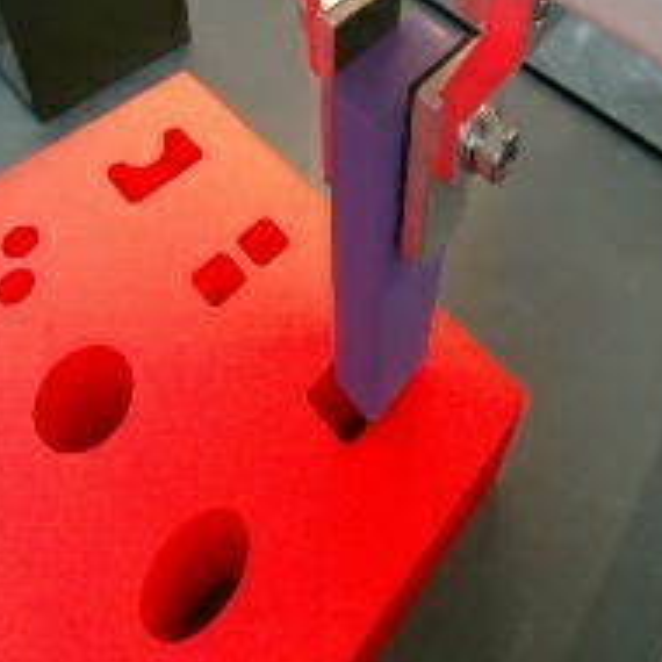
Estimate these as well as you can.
Give me the direct distance from the spot at 374,33 to the spot at 357,559. Answer in m. Digits only.

0.120

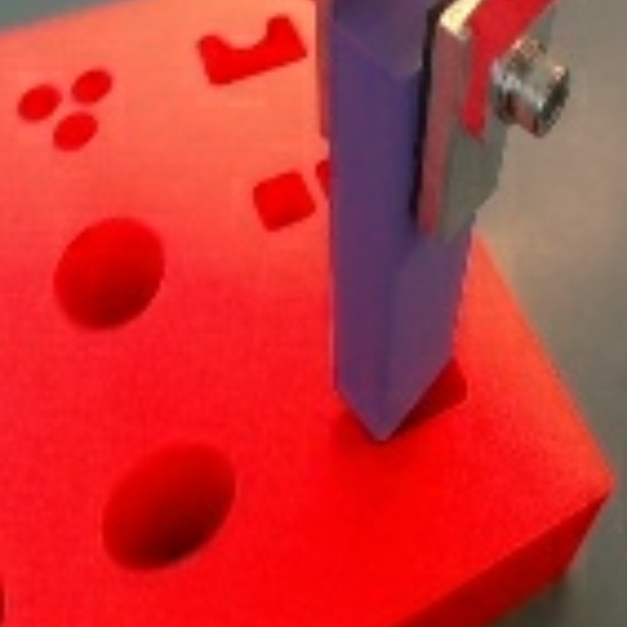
Give me the direct distance from the spot at 51,442 to the spot at 251,117. Answer in m. Digits only.

0.119

